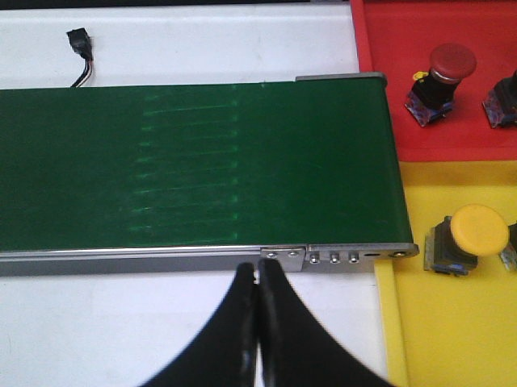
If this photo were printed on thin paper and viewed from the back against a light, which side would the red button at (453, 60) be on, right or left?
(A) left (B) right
(A)
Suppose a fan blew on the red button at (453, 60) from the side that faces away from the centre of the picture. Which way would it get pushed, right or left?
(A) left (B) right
(A)
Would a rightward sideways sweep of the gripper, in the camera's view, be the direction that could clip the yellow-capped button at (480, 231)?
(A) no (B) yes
(B)
